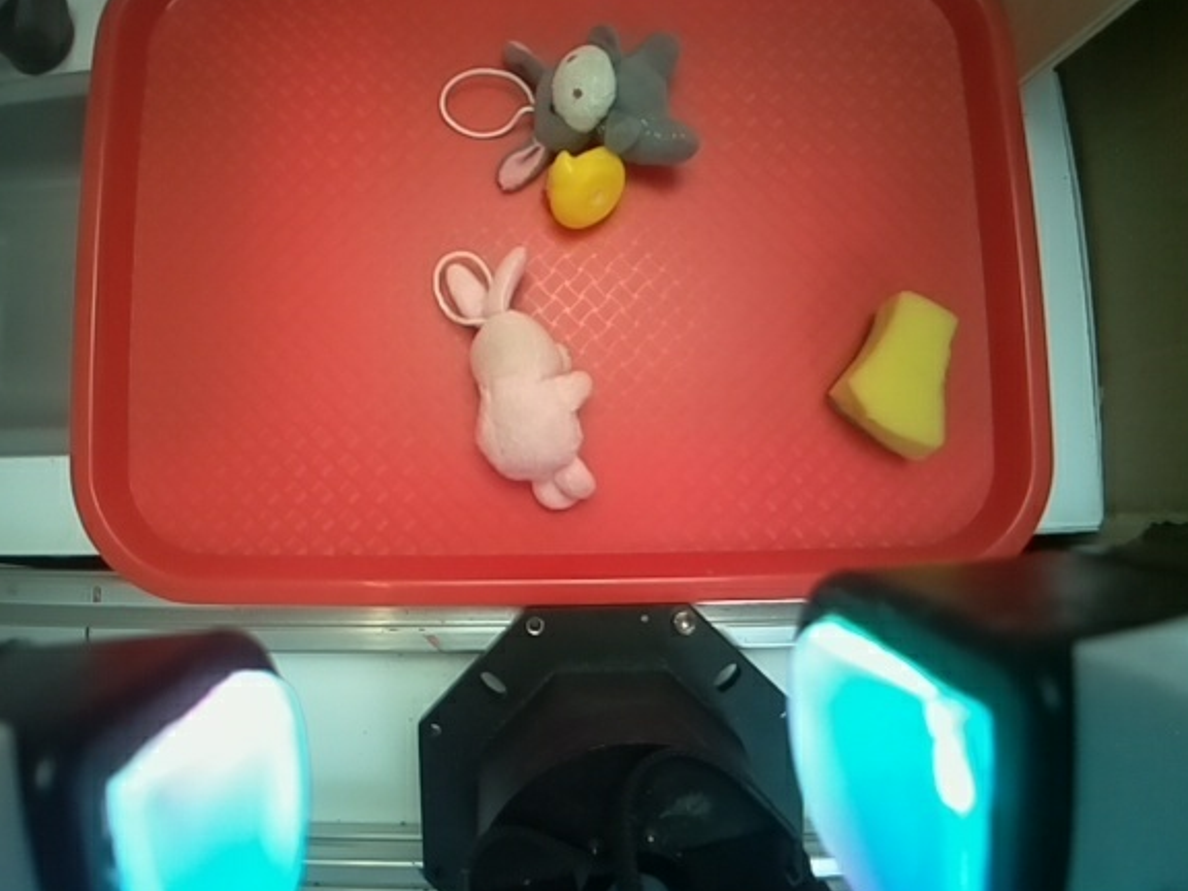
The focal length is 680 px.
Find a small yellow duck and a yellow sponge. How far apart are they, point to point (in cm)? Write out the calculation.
Small yellow duck: pixel (582, 188), depth ≈ 26.4 cm
Yellow sponge: pixel (900, 374), depth ≈ 26.7 cm
Gap across the image ≈ 14.6 cm
Depth gap = 26.7 - 26.4 = 0.3 cm
Straight-line distance = √(gap across the image² + depth gap²) = √(14.6² + 0.3²) = 14.6 cm
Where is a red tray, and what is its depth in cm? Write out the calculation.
Pixel: (258, 341)
Edge pixels: (79, 266), (1036, 266)
Apparent size = 1036 - 79 = 957 px
True size ≈ 40.4 cm
Depth = focal length × true size / apparent size = 680 × 40.4 / 957 = 28.7 cm
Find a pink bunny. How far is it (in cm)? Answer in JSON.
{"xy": [520, 386], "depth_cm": 25.3}
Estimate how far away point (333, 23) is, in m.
0.290
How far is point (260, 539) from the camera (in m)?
0.280
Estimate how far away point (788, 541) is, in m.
0.282
